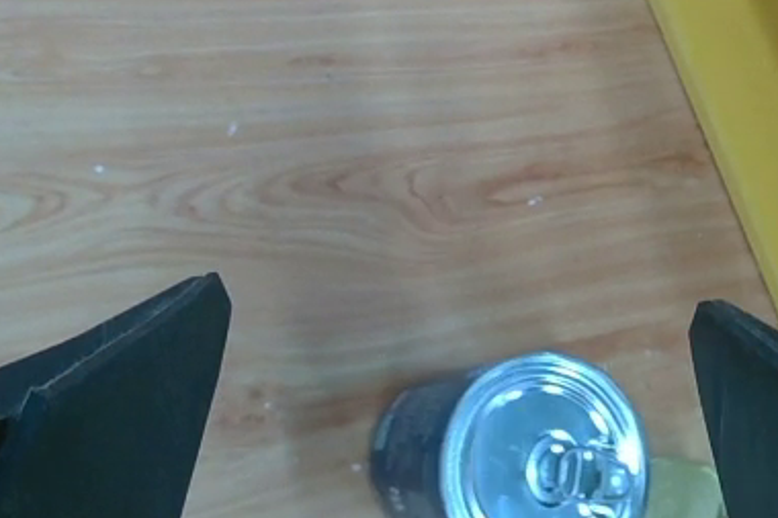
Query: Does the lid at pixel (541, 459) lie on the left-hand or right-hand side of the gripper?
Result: right
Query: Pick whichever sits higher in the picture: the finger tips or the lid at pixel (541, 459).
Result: the finger tips
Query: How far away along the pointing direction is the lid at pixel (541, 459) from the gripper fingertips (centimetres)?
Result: 3.7
